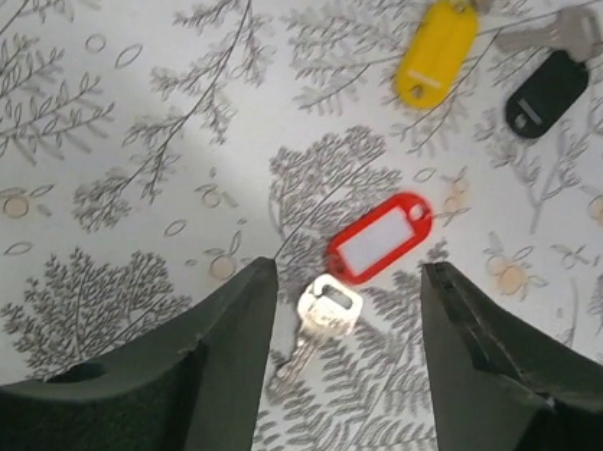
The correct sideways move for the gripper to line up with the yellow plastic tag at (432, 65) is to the right.
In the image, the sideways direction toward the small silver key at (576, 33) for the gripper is right.
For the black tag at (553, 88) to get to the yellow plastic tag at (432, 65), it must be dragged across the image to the left.
